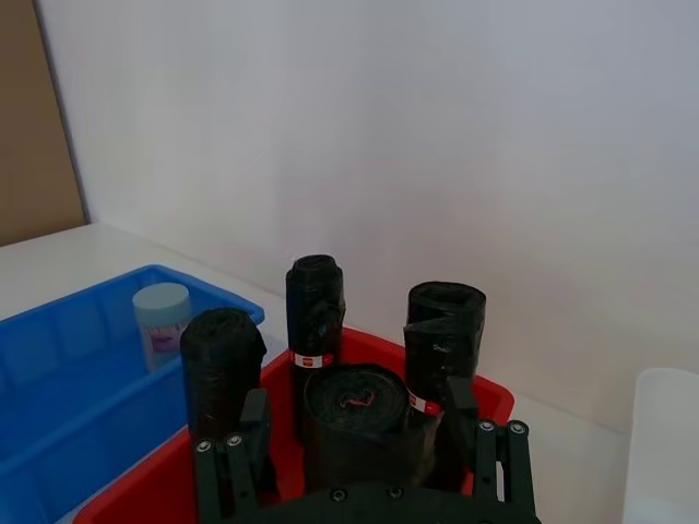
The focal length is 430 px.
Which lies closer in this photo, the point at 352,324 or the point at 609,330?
the point at 609,330

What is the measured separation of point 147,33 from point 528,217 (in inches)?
19.94

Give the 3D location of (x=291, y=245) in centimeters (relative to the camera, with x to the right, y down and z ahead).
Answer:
(-6.9, -2.1, 52.6)

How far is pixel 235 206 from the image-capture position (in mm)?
557

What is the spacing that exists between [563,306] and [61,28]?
77.2 cm

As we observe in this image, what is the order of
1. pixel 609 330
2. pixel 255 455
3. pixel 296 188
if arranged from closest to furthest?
pixel 255 455, pixel 609 330, pixel 296 188

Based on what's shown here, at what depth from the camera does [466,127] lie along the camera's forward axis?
1.184ft

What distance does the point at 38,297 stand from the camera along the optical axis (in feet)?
1.808

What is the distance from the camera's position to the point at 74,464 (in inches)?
11.14

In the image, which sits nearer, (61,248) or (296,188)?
(296,188)

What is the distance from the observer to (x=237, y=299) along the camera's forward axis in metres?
0.427

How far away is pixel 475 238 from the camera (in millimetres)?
391

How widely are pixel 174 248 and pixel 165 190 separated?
9.3cm

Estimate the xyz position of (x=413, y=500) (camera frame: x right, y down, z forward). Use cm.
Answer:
(1.7, 6.1, 11.0)

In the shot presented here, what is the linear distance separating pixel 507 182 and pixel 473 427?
0.263 metres

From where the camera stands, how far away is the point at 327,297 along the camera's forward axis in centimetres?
29.0

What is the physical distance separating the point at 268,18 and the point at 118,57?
11.12 inches

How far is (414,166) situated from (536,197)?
111 mm

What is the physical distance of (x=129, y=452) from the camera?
320 millimetres

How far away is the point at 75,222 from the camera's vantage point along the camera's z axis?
0.773 meters

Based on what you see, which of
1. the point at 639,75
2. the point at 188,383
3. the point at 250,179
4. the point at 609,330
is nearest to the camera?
the point at 188,383

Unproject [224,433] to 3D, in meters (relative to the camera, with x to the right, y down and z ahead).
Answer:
(-0.065, 0.091, 0.226)

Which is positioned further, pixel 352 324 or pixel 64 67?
pixel 64 67
